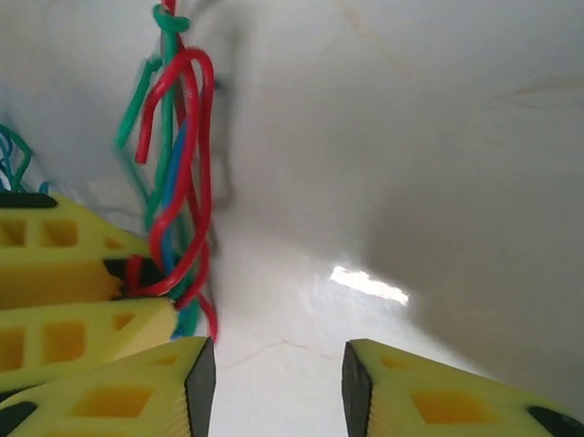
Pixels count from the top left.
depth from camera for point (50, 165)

Roughly 7.6 in from the viewpoint.

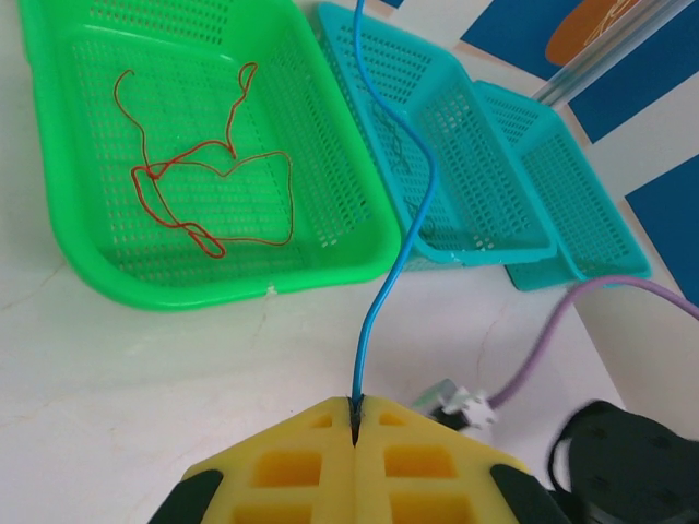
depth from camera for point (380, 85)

Roughly 24.7 in from the viewpoint.

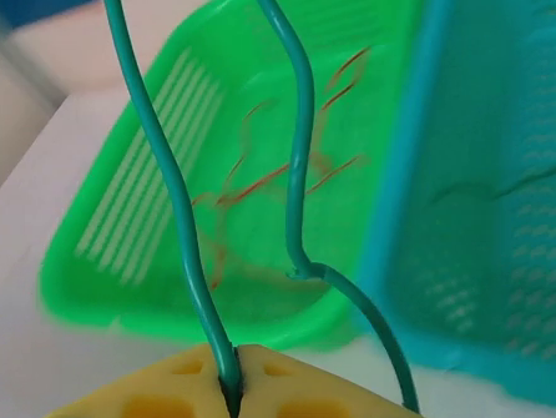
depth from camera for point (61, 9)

Roughly 25.2 in from the viewpoint.

